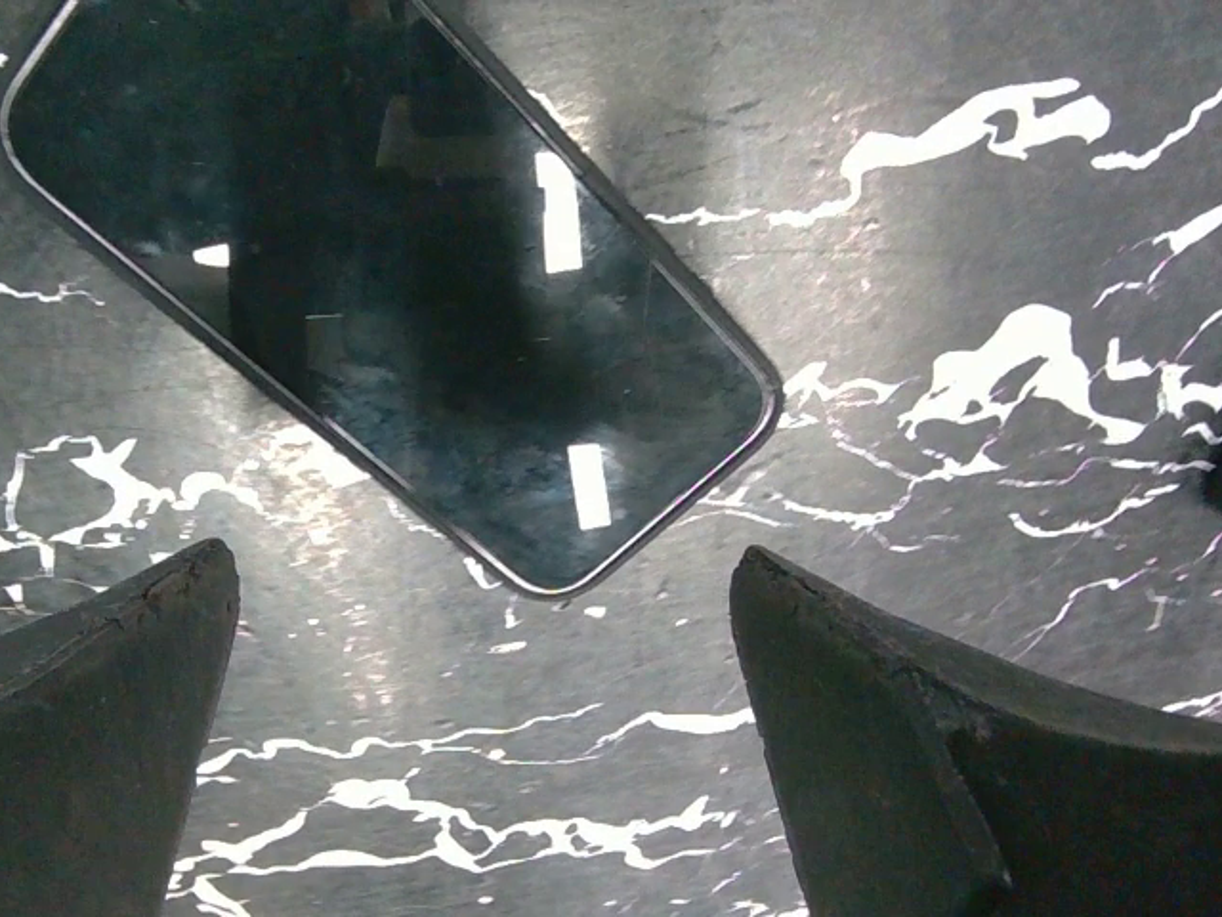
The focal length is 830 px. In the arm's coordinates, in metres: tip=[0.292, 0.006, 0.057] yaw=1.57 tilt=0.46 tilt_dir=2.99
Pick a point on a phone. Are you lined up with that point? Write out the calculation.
Phone: pixel (296, 153)
Where the gripper would land: (471, 491)
Error right in the image ≈ -0.030 m
Error up in the image ≈ 0.068 m
Image right, in the arm's axes = (cos(yaw), sin(yaw)) = (cos(1.57), sin(1.57)) = (0.001, 1.000)
Image up, in the arm's axes = (-sin(yaw), cos(yaw)) = (-1.000, 0.001)
Move = error right * image right + error up * image up = -0.030 * (0.001, 1.000) + 0.068 * (-1.000, 0.001) = (-0.068, -0.030) m
Goal = tip + move = (0.292, 0.006) + (-0.068, -0.030) = (0.224, -0.024) m
Length of the move = sqrt((-0.068)^2 + (-0.030)^2) = 0.074 m
Lined up (within 0.02 m)? 0.074 >= 0.02, so no
